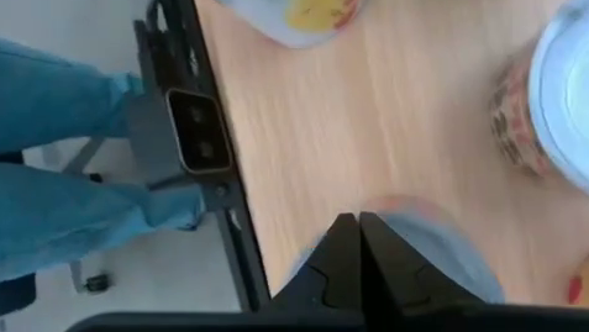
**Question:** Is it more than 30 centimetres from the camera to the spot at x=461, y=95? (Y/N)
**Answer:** N

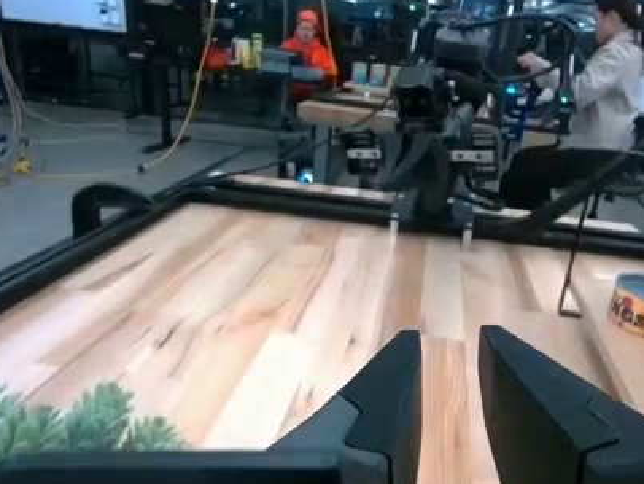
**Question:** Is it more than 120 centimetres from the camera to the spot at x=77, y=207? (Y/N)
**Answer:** N

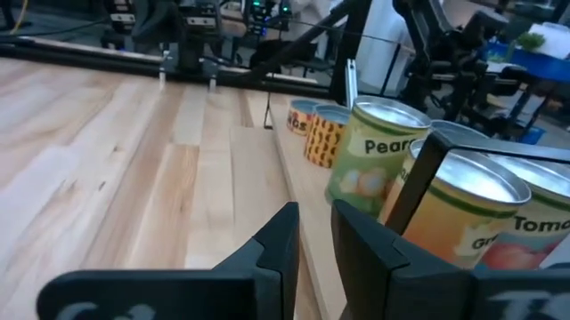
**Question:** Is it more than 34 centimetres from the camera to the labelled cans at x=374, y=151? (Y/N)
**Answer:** N

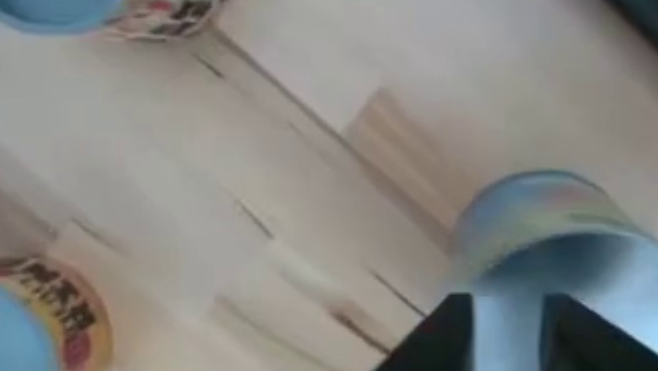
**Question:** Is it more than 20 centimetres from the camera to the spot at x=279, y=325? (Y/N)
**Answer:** Y

